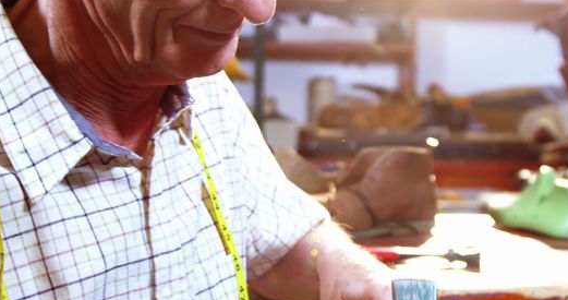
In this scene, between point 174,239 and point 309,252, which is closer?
point 174,239

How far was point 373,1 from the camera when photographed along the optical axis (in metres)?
5.69

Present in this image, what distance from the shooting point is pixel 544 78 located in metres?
8.05

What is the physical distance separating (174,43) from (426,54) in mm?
6933

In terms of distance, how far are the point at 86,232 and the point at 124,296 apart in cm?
11

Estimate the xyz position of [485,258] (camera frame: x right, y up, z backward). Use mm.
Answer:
(438, -234, -1931)

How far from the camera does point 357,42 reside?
21.5 feet

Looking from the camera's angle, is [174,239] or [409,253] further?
[409,253]

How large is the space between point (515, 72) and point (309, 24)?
2186mm

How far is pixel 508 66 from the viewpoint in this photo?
7.99 metres

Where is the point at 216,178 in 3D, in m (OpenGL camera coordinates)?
(-0.11, -0.05, -1.49)

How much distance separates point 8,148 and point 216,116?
43cm

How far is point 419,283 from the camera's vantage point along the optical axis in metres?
1.16

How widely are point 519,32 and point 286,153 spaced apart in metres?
6.03

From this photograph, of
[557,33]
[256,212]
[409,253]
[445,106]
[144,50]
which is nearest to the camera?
[144,50]

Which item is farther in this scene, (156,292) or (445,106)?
(445,106)

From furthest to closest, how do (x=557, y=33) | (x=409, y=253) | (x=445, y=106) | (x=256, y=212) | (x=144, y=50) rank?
(x=445, y=106) > (x=557, y=33) > (x=409, y=253) > (x=256, y=212) > (x=144, y=50)

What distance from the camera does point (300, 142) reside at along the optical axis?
15.1 ft

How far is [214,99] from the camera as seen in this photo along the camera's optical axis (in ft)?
5.08

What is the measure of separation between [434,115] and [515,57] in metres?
2.95

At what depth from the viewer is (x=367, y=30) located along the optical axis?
6534 mm

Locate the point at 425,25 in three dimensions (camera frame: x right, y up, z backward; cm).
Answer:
(124, 109, -794)

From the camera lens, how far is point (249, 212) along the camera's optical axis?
60.8 inches
